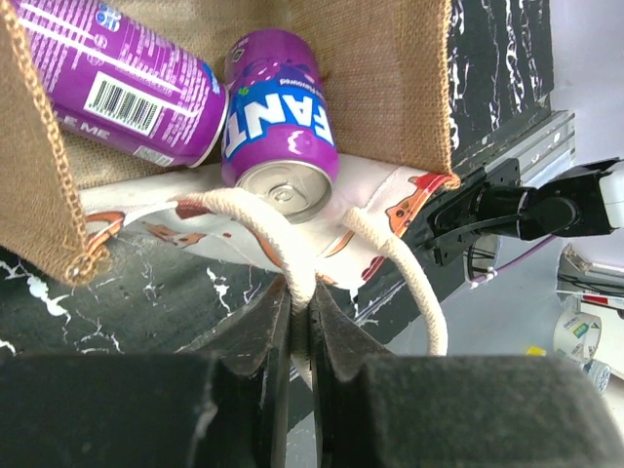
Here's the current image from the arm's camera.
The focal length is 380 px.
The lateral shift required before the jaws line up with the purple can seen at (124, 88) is 0.08 metres left.
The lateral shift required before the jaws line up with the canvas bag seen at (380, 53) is 0.04 metres right.
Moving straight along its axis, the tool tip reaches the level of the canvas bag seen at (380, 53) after 0.13 metres.
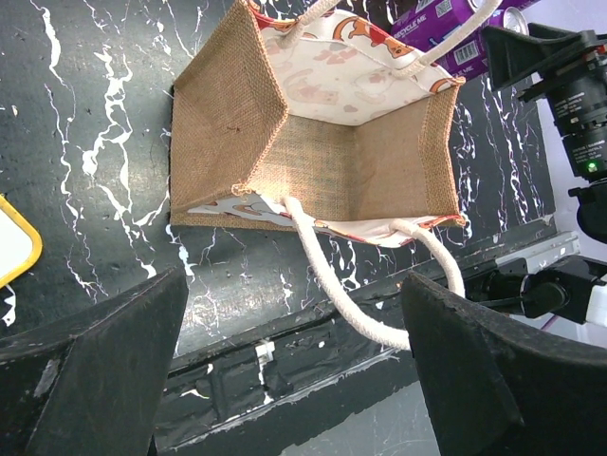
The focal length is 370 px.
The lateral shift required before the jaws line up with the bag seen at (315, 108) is 0.02 metres right.
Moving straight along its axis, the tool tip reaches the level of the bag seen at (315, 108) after 0.27 metres.
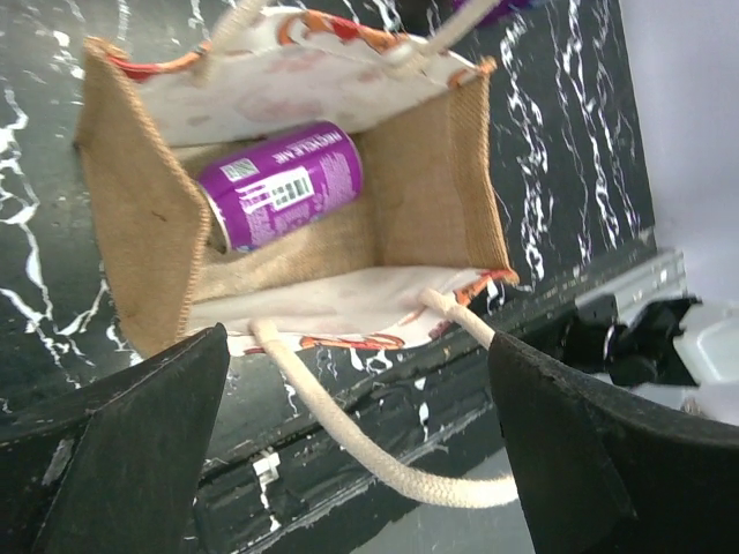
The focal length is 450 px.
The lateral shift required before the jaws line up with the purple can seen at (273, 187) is 0.06 metres left.
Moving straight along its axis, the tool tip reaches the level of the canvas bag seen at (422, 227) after 0.16 metres.
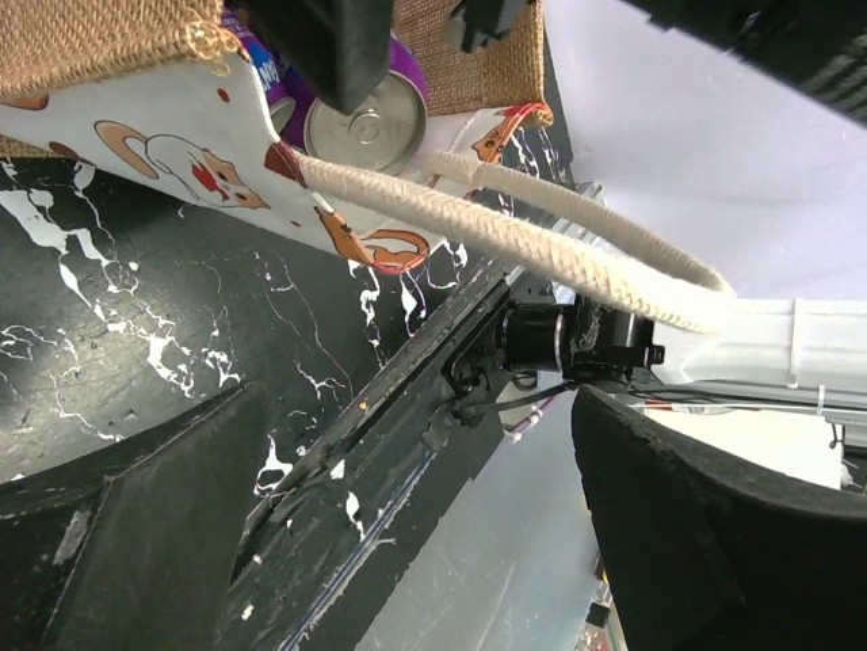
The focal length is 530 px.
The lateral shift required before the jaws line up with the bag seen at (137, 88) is 0.08 metres left.
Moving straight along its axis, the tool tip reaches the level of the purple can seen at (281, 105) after 0.11 metres.
